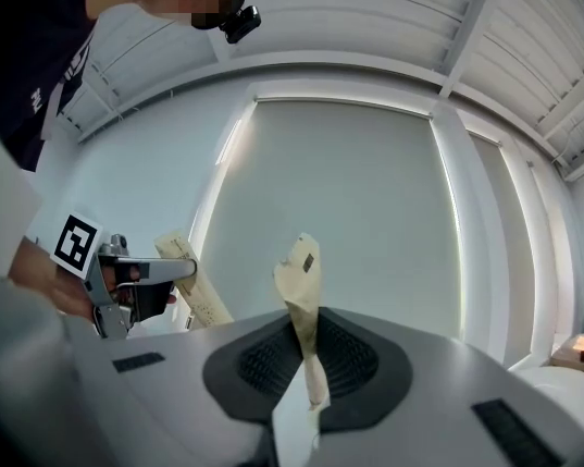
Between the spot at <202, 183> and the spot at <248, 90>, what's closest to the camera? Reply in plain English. The spot at <202, 183>, I think.
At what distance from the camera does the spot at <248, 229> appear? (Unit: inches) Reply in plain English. Somewhere near 35.4 inches.
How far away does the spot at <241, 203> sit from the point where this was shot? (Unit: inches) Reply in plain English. Close to 37.3 inches.
